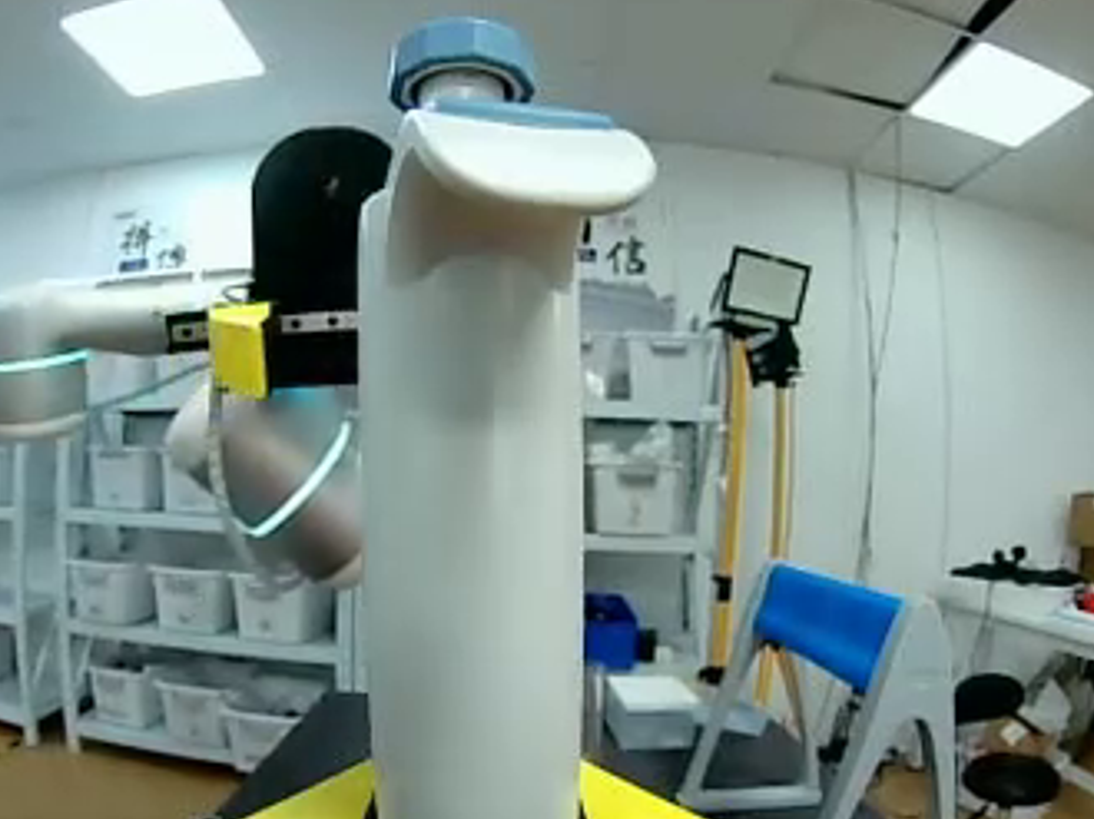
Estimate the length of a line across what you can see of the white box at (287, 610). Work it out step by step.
Physical span ~ 32.2 cm
Opposite edges: (237, 604), (329, 616)
Span in the image = sqrt((329 - 237)**2 + (616 - 604)**2) = 93 px
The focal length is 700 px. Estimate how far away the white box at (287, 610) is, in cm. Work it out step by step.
Depth = focal length * physical span / span in the image = 700 * 32.2 / 93 = 242.4 cm
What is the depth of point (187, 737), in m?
2.29
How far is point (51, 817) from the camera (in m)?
1.78
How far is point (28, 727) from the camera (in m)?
2.31
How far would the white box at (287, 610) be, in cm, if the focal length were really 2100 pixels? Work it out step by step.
Depth = focal length * physical span / span in the image = 2100 * 32.2 / 93 = 727.1 cm
